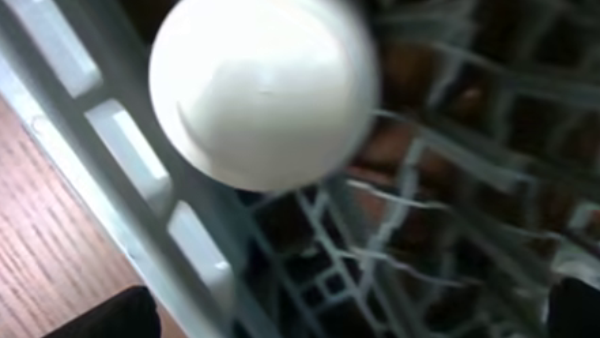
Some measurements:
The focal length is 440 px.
The point at [26, 218] has a depth from the camera of 22 cm.
From the look of it, the point at [61, 322] is 24 cm from the camera.
Measured from the camera, the point at [23, 330] is 24 cm away.
Of the point at [89, 322] and the point at [42, 250], the lower depth value goes to the point at [89, 322].
The camera sees the point at [2, 192] at a depth of 22 cm.
The estimated depth of the point at [114, 316] from the camera is 8 cm.
